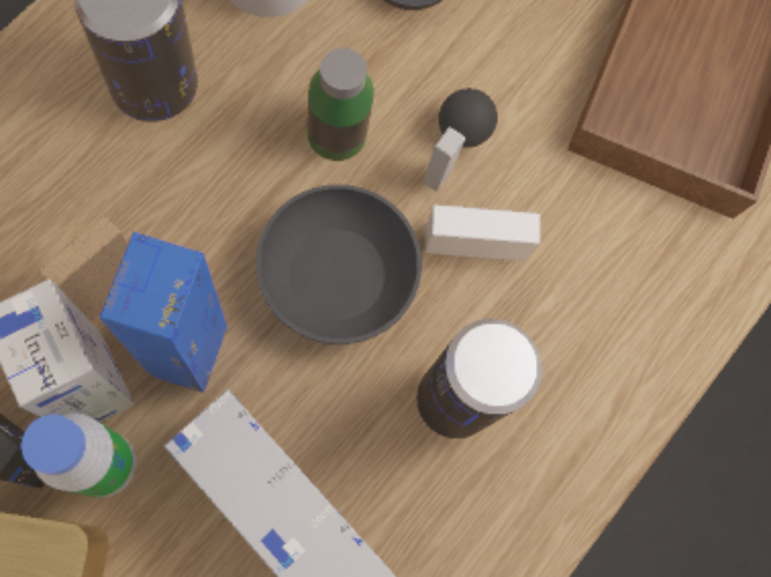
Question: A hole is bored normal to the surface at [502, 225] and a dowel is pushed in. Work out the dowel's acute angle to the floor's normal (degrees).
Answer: around 0°

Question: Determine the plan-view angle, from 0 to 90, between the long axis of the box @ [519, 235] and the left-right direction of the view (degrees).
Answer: around 3°

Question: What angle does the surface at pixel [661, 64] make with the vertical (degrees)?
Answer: around 90°

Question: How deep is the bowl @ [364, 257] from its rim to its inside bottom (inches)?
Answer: around 1.2 inches

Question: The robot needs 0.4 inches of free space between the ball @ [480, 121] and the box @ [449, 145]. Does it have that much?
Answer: yes

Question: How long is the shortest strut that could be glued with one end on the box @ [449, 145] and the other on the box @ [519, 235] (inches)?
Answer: around 1.0 inches

